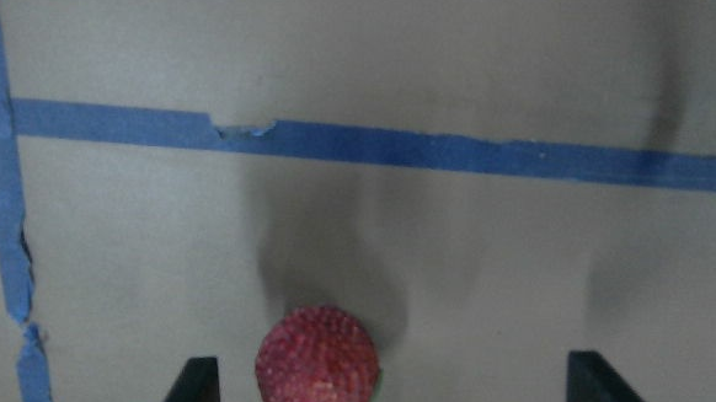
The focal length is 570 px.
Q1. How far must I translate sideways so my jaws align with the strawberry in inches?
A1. left by 0.8 in

